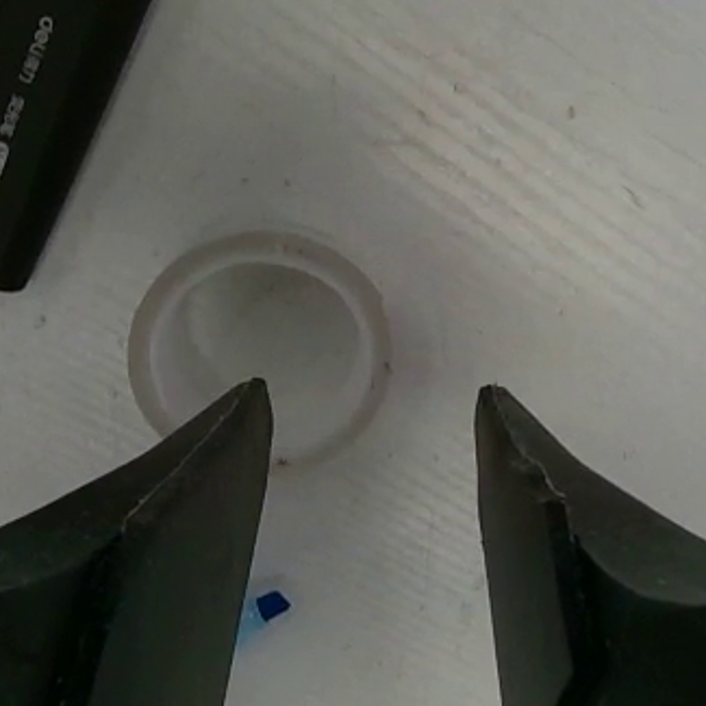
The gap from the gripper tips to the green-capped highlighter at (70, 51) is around 8.5 centimetres.
